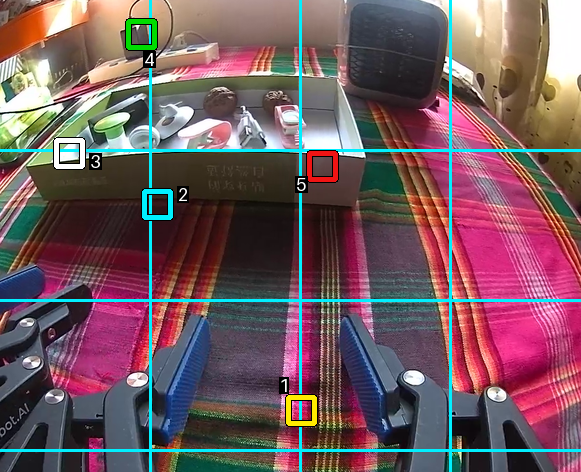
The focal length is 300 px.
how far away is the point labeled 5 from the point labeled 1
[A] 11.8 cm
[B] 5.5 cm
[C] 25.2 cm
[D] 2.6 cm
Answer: [A] 11.8 cm
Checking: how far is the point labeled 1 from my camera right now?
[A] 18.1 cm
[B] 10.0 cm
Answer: [B] 10.0 cm
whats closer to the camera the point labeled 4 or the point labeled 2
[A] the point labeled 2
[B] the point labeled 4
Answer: [A] the point labeled 2
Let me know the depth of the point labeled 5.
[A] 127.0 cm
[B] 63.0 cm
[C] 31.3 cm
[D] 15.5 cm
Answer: [D] 15.5 cm
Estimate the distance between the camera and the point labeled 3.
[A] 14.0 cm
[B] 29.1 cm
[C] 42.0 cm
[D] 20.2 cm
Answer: [D] 20.2 cm
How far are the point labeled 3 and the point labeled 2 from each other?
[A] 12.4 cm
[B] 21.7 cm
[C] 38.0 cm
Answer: [A] 12.4 cm
